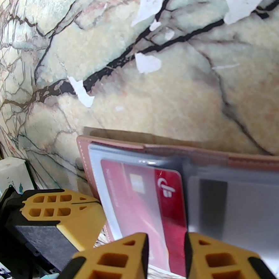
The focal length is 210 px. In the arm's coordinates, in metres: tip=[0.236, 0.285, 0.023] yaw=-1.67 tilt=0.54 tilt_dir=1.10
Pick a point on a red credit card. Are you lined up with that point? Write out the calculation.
Red credit card: at (163, 208)
Where the gripper would land: (182, 212)
Gap right in the picture ~ -0.011 m
Gap up in the picture ~ -0.002 m
Picture right, in the arm's axes = (cos(yaw), sin(yaw)) = (cos(-1.67), sin(-1.67)) = (-0.099, -0.995)
Picture up, in the arm's axes = (-sin(yaw), cos(yaw)) = (0.995, -0.099)
Move = gap right * picture right + gap up * picture up = -0.011 * (-0.099, -0.995) + (-0.002) * (0.995, -0.099) = (-0.001, 0.011) m
New position = tip + move = (0.236, 0.285) + (-0.001, 0.011) = (0.235, 0.296) m
Length of the move = sqrt((-0.001)**2 + 0.011**2) = 0.011 m
Lined up (within 0.02 m)? 0.011 < 0.02, so yes
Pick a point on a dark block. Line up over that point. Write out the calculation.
Dark block: at (212, 205)
Where the gripper would land: (182, 212)
Gap right in the picture ~ 0.014 m
Gap up in the picture ~ 0.008 m
Picture right, in the arm's axes = (cos(yaw), sin(yaw)) = (cos(-1.67), sin(-1.67)) = (-0.099, -0.995)
Picture up, in the arm's axes = (-sin(yaw), cos(yaw)) = (0.995, -0.099)
Move = gap right * picture right + gap up * picture up = 0.014 * (-0.099, -0.995) + 0.008 * (0.995, -0.099) = (0.007, -0.015) m
New position = tip + move = (0.236, 0.285) + (0.007, -0.015) = (0.243, 0.270) m
Length of the move = sqrt(0.007**2 + (-0.015)**2) = 0.017 m
Lined up before moving (within 0.02 m)? 0.017 < 0.02, so yes
